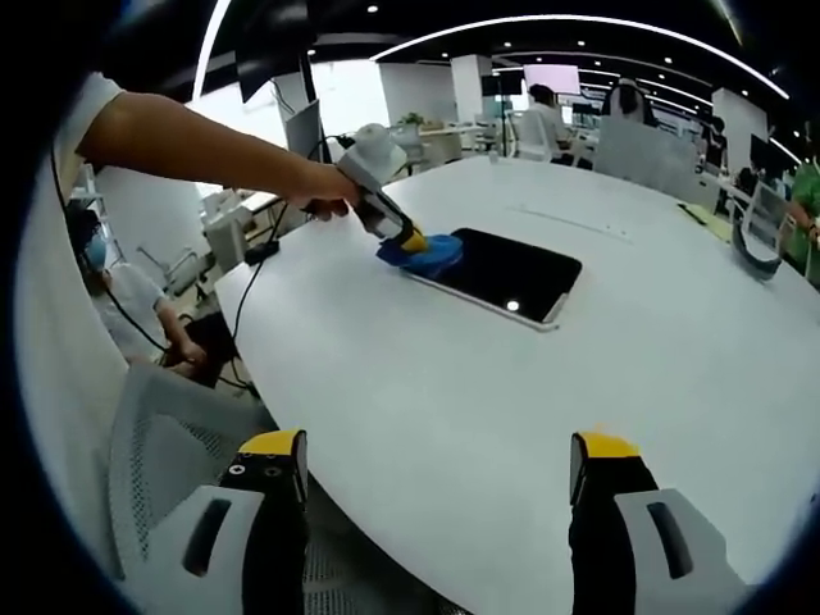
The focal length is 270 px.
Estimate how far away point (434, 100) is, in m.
4.230
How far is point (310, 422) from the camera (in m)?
0.229
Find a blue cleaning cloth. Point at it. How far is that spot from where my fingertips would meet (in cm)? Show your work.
Where the fingertips would meet: pixel (445, 423), depth ≈ 12.8 cm
Blue cleaning cloth: pixel (442, 253), depth ≈ 38.5 cm
Forward = object depth - fingertip depth = 38.5 - 12.8 = 25.7 cm
Right of the fingertips ≈ 1.7 cm
Down from the fingertips ≈ -14.2 cm
Straight-line distance = √(forward² + right² + down²) = √(25.7² + 1.7² + (-14.2)²) = 29.4 cm
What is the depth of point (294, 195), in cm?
27.6
